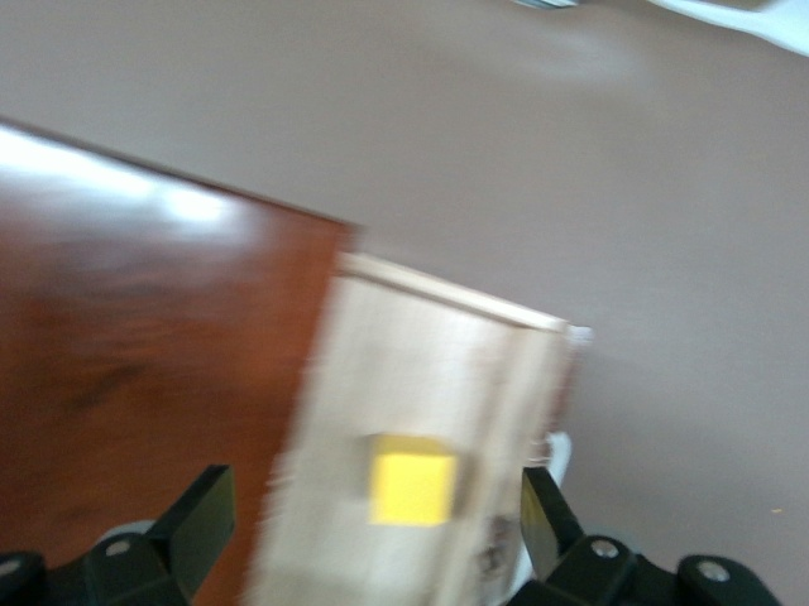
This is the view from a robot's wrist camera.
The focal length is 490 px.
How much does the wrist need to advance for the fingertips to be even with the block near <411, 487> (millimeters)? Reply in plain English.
Measured along the approach axis, the fingertips are short of the block near <411, 487> by 184 mm.

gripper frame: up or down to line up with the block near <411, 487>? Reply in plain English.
For pointing at the block near <411, 487>, the required vertical shift in the tool frame is down.

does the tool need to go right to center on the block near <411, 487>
yes

